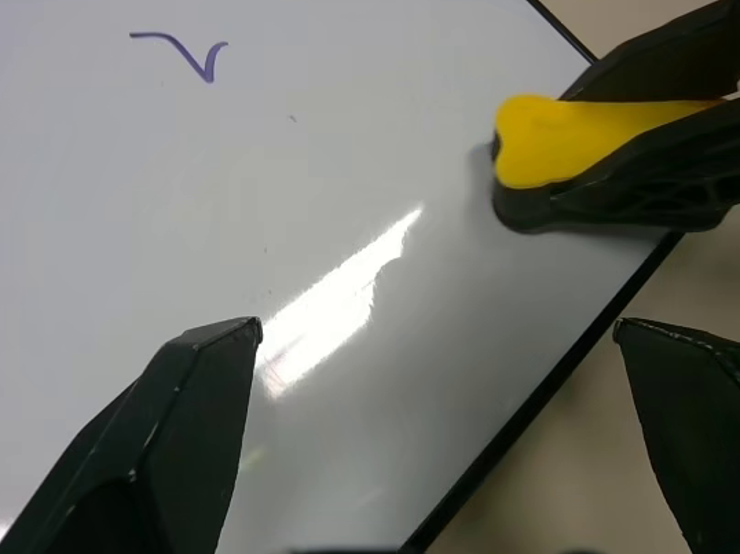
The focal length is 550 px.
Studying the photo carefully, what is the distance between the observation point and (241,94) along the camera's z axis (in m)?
0.164

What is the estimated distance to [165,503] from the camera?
0.209 feet

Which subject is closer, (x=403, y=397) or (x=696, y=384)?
(x=696, y=384)

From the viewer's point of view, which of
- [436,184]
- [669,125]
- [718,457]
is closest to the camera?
[718,457]

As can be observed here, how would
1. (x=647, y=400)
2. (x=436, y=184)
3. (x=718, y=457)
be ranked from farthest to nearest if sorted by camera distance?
(x=436, y=184), (x=647, y=400), (x=718, y=457)

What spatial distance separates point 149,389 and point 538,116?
13.1 cm

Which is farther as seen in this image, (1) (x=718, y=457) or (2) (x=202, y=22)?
(2) (x=202, y=22)

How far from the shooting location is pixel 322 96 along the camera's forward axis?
0.556 ft

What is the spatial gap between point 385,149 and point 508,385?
0.079 metres

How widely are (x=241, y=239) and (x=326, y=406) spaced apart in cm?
5.0

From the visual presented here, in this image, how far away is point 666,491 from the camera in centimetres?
8.5

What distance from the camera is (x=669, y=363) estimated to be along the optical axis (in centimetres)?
8.4

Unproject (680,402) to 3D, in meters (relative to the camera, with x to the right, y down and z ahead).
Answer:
(0.048, 0.019, 0.081)

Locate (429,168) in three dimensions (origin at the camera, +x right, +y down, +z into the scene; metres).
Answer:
(0.018, -0.033, 0.166)

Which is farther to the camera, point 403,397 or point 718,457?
point 403,397

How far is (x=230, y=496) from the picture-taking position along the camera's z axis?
0.282ft

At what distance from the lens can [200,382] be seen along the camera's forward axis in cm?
7.4

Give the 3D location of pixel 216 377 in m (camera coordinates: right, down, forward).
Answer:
(-0.023, 0.015, 0.081)

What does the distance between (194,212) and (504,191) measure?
8.5cm

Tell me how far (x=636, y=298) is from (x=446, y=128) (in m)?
0.078

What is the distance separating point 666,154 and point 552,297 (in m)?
0.049

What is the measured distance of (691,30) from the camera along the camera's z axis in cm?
13.2

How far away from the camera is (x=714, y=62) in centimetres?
13.5
